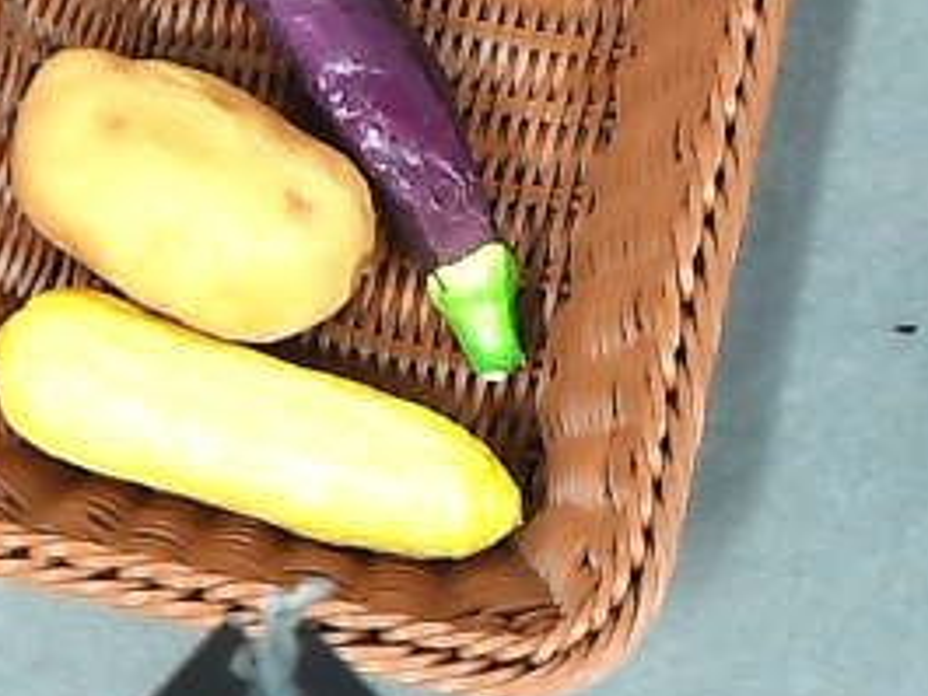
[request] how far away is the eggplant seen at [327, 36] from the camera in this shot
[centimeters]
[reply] 38.0 centimeters
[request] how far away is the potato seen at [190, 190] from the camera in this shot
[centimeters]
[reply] 35.8 centimeters
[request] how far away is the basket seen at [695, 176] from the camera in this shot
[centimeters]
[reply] 35.4 centimeters
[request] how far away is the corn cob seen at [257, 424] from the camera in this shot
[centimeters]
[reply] 36.5 centimeters
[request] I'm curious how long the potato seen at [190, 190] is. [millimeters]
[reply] 90 millimeters
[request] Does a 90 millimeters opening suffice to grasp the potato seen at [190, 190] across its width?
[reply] yes
